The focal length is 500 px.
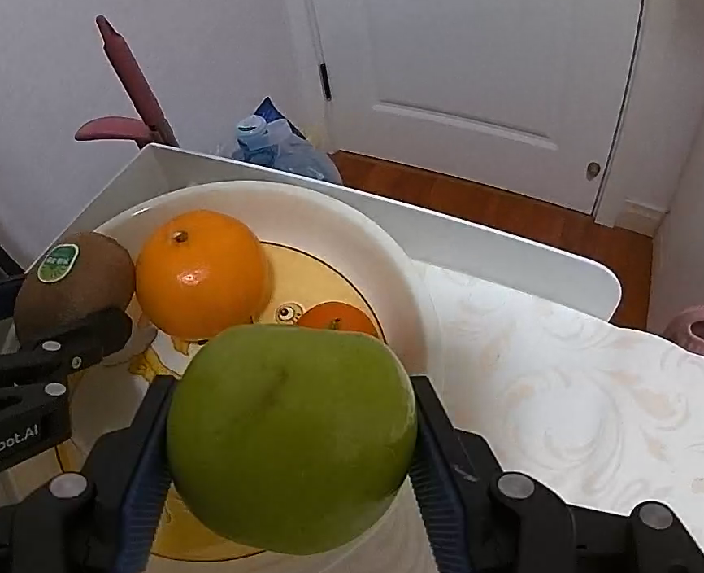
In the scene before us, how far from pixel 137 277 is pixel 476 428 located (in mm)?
159

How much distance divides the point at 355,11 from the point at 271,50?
22.2cm

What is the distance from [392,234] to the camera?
236mm

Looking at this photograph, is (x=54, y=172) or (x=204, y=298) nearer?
(x=204, y=298)

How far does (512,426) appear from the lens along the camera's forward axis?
19.5cm

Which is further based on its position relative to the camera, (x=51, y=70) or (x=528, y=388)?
(x=51, y=70)

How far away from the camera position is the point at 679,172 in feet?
3.207

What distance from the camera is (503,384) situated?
0.206 metres

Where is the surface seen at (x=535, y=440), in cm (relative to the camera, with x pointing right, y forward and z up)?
(7.7, 19.0, -6.3)

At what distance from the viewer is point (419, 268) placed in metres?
0.242

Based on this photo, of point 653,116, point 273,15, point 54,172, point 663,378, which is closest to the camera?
point 663,378

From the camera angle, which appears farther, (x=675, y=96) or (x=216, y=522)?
(x=675, y=96)

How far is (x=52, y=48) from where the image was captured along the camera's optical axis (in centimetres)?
58.1

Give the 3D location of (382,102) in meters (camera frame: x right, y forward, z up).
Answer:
(0.087, 1.231, 0.472)

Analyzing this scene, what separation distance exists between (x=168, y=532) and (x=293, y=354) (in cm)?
13.4

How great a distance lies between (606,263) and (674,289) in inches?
9.91

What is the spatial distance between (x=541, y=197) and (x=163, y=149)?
1176 mm

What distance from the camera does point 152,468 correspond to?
82 mm

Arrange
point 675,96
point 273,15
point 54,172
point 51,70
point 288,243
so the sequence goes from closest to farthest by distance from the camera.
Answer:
point 288,243
point 51,70
point 54,172
point 675,96
point 273,15

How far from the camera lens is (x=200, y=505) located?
86 millimetres

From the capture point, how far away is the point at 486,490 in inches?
3.03

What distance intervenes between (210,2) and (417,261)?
86.9 centimetres

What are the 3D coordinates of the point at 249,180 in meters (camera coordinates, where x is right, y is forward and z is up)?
(-0.051, 0.245, 0.054)
